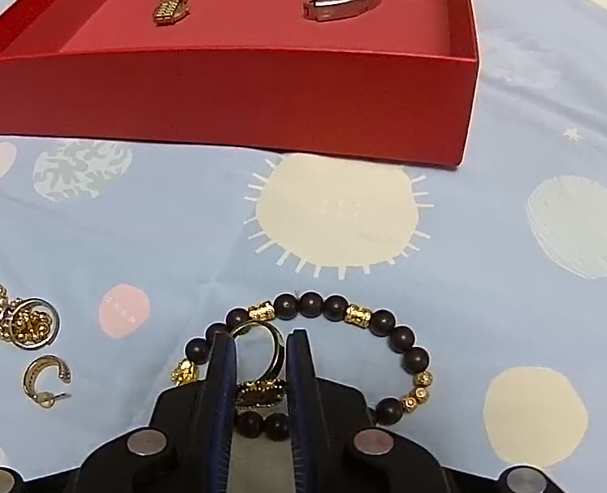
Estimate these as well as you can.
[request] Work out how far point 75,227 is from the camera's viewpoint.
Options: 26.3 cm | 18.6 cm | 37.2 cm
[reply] 18.6 cm
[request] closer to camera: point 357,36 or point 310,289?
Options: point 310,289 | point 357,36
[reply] point 310,289
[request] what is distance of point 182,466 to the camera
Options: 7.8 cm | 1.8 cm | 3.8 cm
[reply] 7.8 cm
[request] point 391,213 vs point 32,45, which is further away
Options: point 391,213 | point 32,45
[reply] point 32,45
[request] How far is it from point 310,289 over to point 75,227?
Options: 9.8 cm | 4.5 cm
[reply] 9.8 cm
